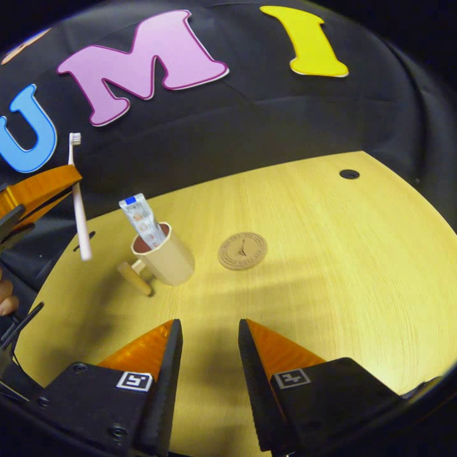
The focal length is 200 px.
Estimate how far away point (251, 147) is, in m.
0.507
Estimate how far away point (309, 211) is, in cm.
36.9
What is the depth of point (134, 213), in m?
0.311
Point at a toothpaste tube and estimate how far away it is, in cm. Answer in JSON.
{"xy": [135, 207], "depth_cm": 30.4}
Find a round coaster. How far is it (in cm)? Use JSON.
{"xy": [242, 251], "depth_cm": 36.0}
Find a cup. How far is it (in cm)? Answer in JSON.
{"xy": [169, 262], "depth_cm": 33.7}
